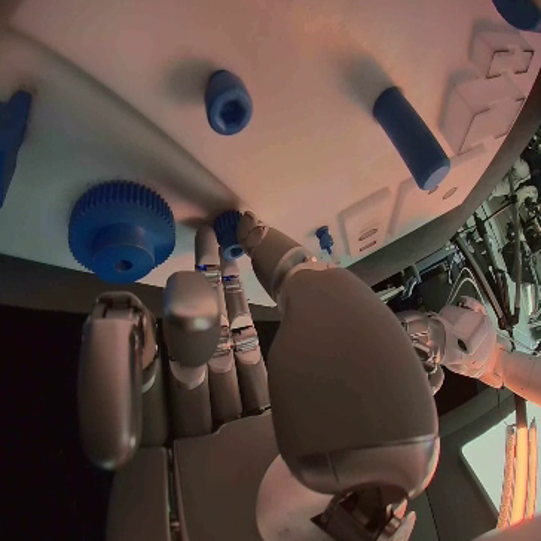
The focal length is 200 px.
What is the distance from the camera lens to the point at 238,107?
5.0cm

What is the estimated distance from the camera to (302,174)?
11.5 centimetres

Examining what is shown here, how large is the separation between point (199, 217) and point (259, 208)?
38mm

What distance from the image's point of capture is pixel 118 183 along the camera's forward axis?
75 millimetres

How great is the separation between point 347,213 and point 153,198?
14.9cm

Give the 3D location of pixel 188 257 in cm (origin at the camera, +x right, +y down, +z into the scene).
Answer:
(-6.4, -0.9, 14.8)

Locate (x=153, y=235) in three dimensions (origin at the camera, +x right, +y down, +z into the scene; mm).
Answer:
(-59, -15, 92)

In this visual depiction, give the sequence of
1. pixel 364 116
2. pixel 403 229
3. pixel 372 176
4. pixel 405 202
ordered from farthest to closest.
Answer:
pixel 403 229, pixel 405 202, pixel 372 176, pixel 364 116

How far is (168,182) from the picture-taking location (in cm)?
9.0

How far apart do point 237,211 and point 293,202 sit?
3.9 centimetres

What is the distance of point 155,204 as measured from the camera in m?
0.09

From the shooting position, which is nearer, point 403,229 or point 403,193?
point 403,193

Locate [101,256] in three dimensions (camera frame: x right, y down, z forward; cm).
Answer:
(-8.2, -0.8, 7.7)

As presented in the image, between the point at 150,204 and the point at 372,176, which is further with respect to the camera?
the point at 372,176

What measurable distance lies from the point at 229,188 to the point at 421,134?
0.307 ft

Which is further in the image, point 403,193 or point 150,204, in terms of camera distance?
point 403,193

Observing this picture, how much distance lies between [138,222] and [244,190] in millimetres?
58

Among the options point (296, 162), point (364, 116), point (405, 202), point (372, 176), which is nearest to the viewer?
point (364, 116)

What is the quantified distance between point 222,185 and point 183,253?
59mm

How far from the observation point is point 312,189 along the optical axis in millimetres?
131

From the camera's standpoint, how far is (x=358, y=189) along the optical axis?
0.15 meters

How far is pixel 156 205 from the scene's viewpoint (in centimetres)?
8.9

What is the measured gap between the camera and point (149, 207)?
84 mm
